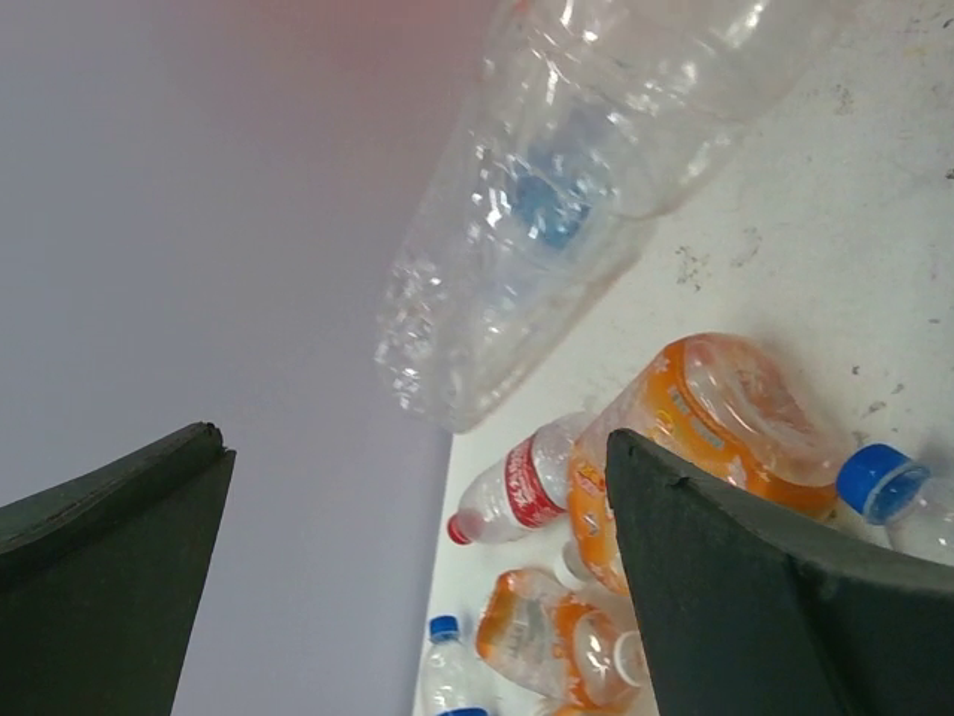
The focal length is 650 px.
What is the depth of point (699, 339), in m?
0.333
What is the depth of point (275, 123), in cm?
67.0
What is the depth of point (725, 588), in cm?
8.7
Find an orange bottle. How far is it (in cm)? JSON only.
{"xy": [713, 403], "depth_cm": 30.8}
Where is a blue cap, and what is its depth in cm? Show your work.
Pixel: (878, 478)
Edge pixels: (856, 511), (899, 452)
Size in the image = √((899 − 856)² + (511 − 452)²) = 73 px
Actual size ≈ 2.9 cm
Distance = focal length × actual size ÷ size in the image = 650 × 2.9 ÷ 73 = 25.8 cm
